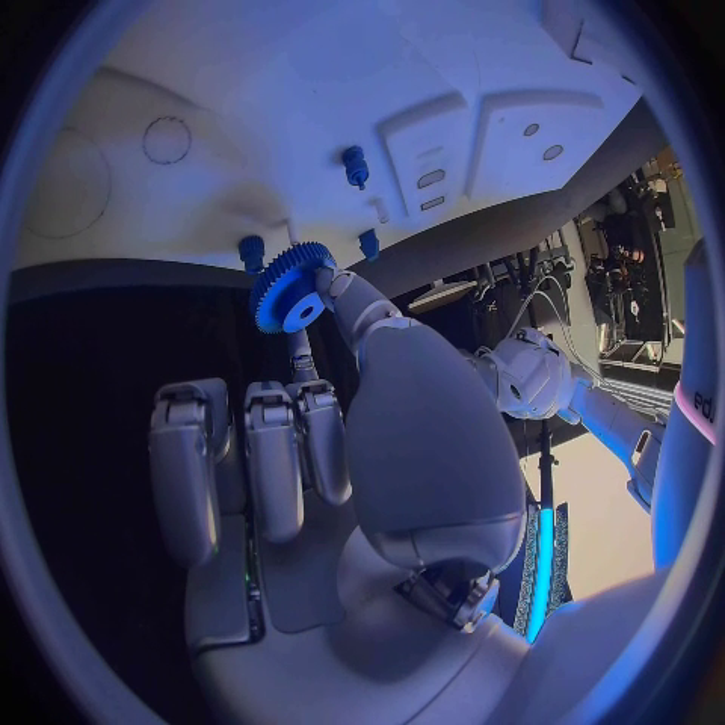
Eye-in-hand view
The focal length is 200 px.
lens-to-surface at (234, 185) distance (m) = 0.09
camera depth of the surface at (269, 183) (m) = 0.10
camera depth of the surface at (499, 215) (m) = 0.23
